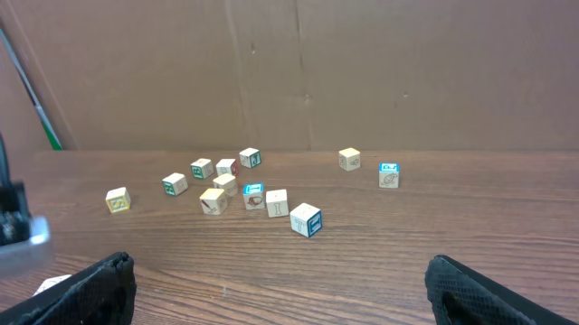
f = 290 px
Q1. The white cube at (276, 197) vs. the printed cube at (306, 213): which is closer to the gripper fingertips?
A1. the printed cube

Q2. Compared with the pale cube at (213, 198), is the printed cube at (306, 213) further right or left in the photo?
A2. right

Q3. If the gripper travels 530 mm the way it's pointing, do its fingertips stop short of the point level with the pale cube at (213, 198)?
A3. no

